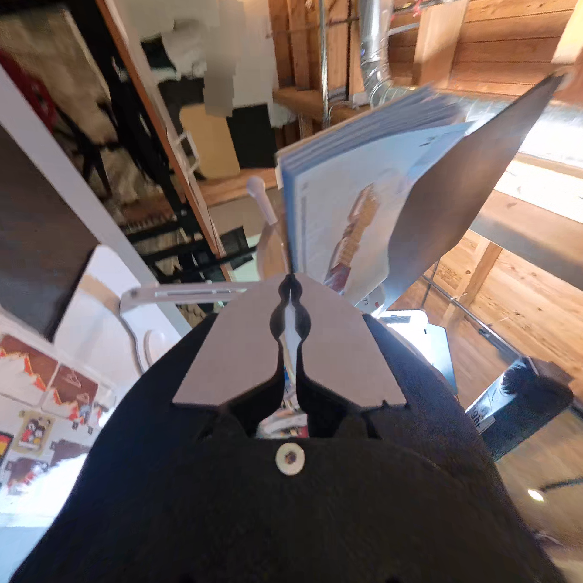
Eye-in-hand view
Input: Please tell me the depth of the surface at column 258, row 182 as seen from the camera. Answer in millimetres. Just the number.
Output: 153
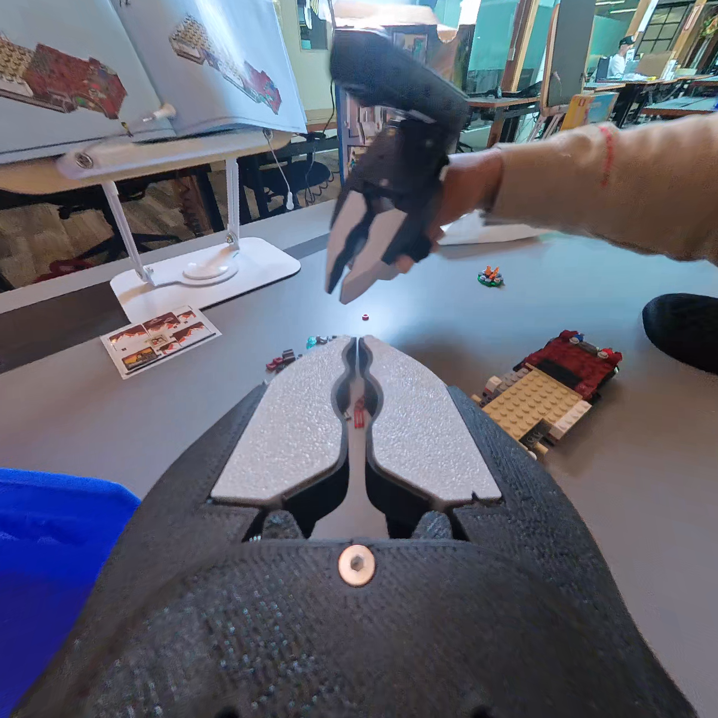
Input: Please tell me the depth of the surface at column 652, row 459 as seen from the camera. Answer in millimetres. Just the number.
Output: 219
